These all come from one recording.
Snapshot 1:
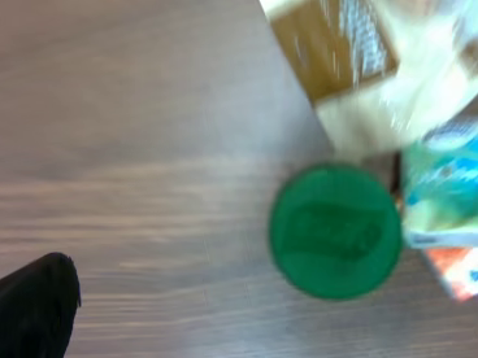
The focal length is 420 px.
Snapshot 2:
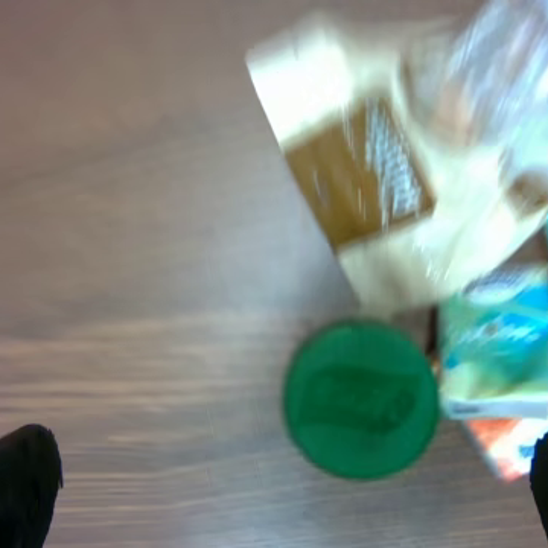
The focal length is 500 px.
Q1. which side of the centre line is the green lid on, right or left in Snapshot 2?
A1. right

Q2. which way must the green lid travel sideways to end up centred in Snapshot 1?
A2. left

